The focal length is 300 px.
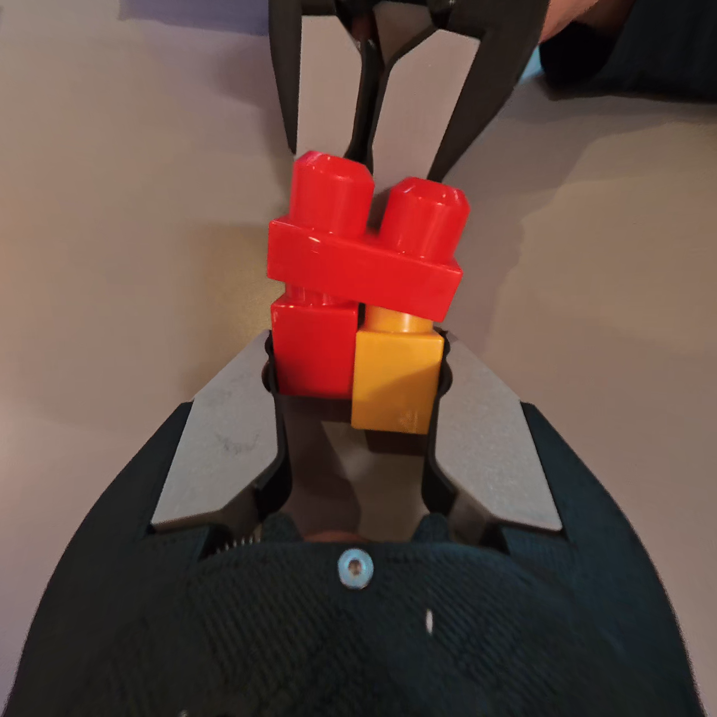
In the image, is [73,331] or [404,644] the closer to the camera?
[404,644]

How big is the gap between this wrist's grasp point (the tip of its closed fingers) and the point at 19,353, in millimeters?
173

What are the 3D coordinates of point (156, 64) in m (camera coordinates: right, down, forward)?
(-0.133, -0.193, 0.198)

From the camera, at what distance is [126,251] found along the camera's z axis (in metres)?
0.17

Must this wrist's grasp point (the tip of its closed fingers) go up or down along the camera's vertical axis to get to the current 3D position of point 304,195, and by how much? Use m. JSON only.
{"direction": "up", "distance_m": 0.035}

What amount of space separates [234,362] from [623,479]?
0.17 m

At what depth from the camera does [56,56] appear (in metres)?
0.20

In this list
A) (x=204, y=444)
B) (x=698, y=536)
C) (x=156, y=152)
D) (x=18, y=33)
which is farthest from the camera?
(x=18, y=33)

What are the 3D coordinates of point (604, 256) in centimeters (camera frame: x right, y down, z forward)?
(13.3, -5.5, 16.3)

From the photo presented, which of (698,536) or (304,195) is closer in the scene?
(304,195)

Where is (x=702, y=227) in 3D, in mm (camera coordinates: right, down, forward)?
(190, -72, 166)

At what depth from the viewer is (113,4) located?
0.21 metres

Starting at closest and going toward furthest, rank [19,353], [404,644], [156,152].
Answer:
[404,644] < [19,353] < [156,152]

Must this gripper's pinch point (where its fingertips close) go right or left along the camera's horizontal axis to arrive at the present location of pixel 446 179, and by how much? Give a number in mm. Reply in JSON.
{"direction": "right", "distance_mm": 51}

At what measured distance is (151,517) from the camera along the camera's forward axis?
0.06 meters

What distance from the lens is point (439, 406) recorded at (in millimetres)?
88

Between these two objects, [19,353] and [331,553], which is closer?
[331,553]

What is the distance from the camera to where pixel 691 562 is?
0.13 metres

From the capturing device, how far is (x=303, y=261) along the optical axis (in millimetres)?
99

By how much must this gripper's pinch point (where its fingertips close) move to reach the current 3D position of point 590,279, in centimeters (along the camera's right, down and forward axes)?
(12.4, -2.8, 0.7)

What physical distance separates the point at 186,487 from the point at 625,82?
0.30m

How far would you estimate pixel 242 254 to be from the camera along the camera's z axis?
0.17 m

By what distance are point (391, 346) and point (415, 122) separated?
0.08 meters

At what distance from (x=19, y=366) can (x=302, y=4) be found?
0.662 ft

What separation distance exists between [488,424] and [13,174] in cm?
28.9

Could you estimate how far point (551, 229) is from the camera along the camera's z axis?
16.7 cm

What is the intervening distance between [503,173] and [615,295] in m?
0.09
